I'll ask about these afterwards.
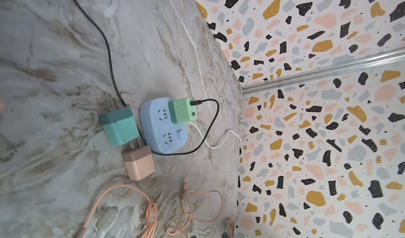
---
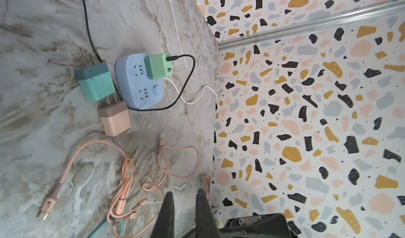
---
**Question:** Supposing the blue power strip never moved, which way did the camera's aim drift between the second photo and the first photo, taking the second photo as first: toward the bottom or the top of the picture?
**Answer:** The top.

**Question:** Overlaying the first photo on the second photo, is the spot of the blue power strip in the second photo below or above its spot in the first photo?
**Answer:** Above.

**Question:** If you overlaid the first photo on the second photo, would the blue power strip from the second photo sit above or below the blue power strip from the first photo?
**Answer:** Above.

